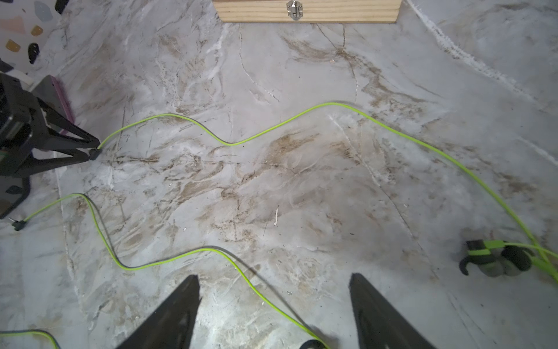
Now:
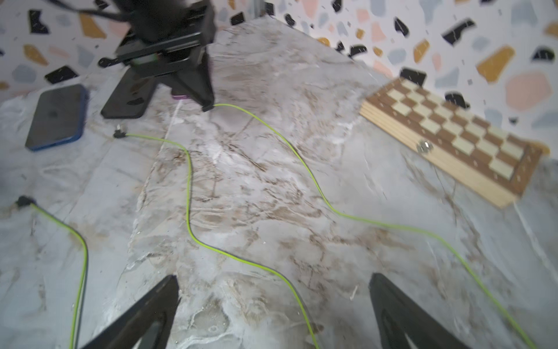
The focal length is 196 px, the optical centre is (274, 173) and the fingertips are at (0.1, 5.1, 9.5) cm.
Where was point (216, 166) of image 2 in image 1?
[114, 189]
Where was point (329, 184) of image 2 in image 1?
[221, 127]
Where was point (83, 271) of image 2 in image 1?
out of view
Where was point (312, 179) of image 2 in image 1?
[205, 132]
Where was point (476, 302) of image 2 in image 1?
[390, 145]
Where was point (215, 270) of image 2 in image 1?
[156, 282]
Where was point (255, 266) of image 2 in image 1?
[185, 255]
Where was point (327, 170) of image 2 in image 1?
[214, 114]
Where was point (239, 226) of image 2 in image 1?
[159, 230]
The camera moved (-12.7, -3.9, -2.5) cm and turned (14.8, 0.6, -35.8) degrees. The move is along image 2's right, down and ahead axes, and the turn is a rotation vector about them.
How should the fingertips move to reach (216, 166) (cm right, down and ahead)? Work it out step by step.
In image 1: (114, 189)
Lens distortion: small
With the camera's turn undone = (114, 189) rotated by (-14.8, -0.6, 35.8) degrees = (118, 139)
Disparity in x = 118 − 216 = -98 px
Pixels from centre = 118 − 274 = -156 px
Depth = (focal length × move right − pixels from centre × move ahead) / disparity = (196 × (-12.7) − (-156) × (-2.5)) / (-98) = (-2489.2 − 390) / (-98) = -2879.2 / (-98) = 29.4 cm
Right of the camera = (x − centre x) × depth / focal length = (216 − 274) × 29.4 / 196 = -8.7 cm
Down from the camera = (y − centre y) × depth / focal length = (166 − 173) × 29.4 / 196 = -1.0 cm
Offset = (right, down, depth) − fingertips = (-8.7, -1.0, 29.4) − (0.1, 5.1, 9.5) = (-8.8, -6.1, 19.9) cm
If I closed now, would that point be between the fingertips? no
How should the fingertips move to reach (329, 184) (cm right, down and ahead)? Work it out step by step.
In image 1: (221, 127)
Lens distortion: small
With the camera's turn undone = (221, 127) rotated by (-14.8, -0.6, 35.8) degrees = (242, 153)
Disparity in x = 242 − 329 = -87 px
Pixels from centre = 242 − 274 = -32 px
Depth = (focal length × move right − pixels from centre × move ahead) / disparity = (196 × (-12.7) − (-32) × (-2.5)) / (-87) = (-2489.2 − 80) / (-87) = -2569.2 / (-87) = 29.5 cm
Right of the camera ≈ 8.2 cm
Down from the camera ≈ 1.5 cm
Offset = (right, down, depth) − fingertips = (8.2, 1.5, 29.5) − (0.1, 5.1, 9.5) = (8.1, -3.6, 20.0) cm
If I closed now, would that point be between the fingertips? no
